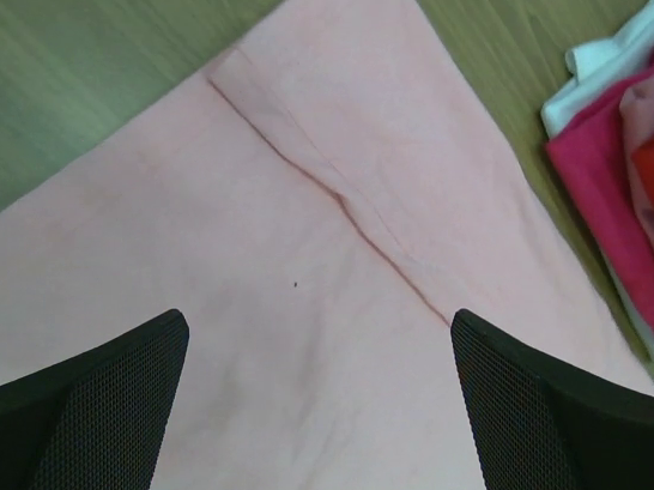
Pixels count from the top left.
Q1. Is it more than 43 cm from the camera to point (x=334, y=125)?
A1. Nope

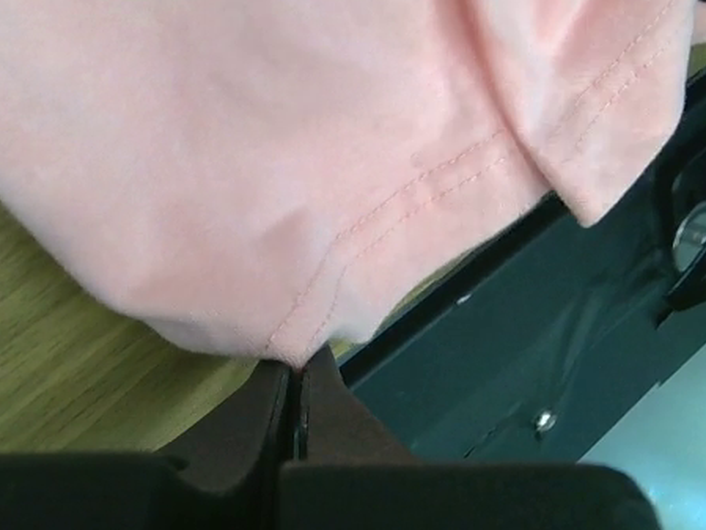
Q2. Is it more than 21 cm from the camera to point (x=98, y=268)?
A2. Nope

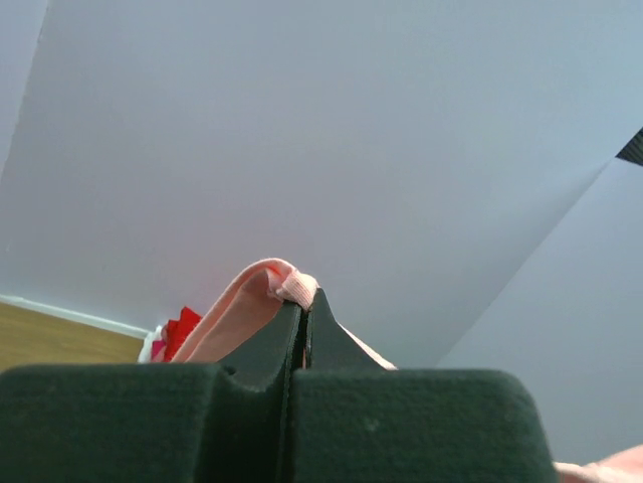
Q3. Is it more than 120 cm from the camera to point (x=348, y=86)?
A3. Nope

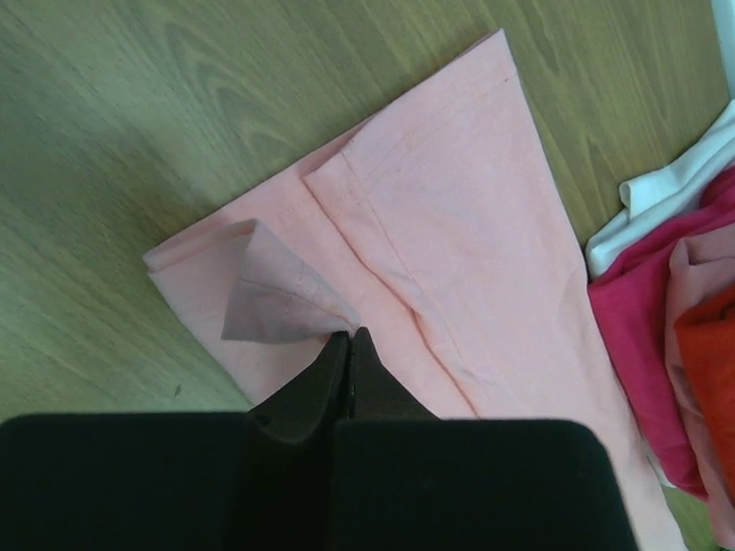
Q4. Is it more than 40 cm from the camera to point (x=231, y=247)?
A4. Nope

